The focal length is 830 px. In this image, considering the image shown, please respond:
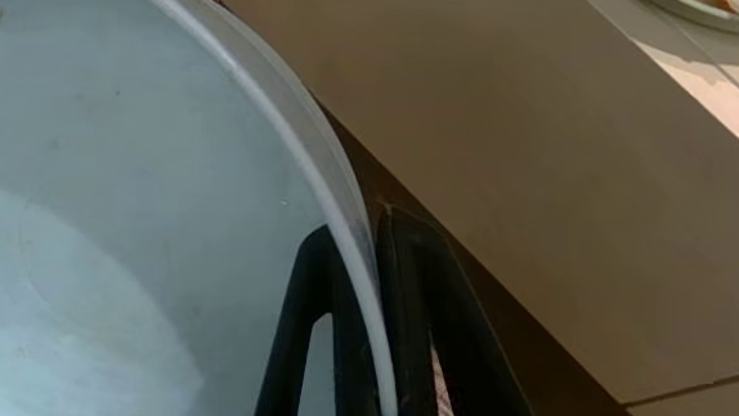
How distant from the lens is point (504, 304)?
746 millimetres

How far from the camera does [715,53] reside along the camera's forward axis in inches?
14.20

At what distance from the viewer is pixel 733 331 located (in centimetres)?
44.6

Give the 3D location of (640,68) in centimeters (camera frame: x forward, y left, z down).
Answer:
(36.7, -11.3, -5.8)

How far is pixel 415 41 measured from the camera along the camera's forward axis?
49.2 cm

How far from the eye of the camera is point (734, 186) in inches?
14.65

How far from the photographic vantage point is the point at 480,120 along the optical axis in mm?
497

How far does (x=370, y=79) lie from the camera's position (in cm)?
57.0

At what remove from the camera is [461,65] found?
0.470 metres

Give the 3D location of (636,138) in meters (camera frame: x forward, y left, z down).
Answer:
(0.400, -0.123, -0.031)

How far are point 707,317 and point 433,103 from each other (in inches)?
7.91

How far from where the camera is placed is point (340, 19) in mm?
545

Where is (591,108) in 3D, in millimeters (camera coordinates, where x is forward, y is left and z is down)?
(410, -104, -46)
